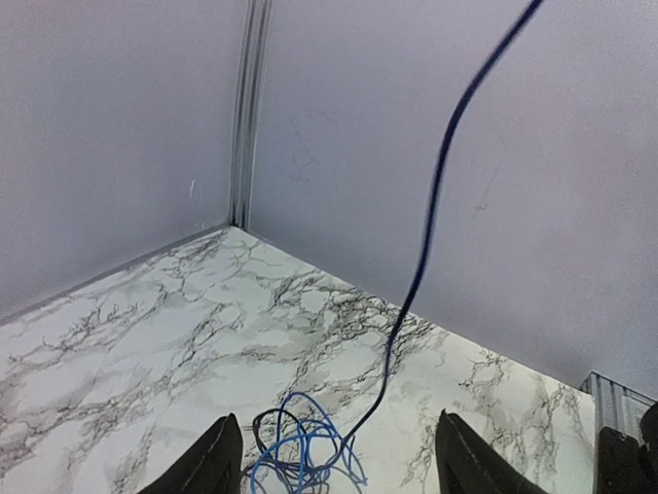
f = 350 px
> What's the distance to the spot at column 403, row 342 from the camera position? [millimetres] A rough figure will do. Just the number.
449
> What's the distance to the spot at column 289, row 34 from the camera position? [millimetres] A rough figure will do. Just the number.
520
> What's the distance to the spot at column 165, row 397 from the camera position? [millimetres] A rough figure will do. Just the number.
309
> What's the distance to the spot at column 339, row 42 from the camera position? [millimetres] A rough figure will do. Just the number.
481
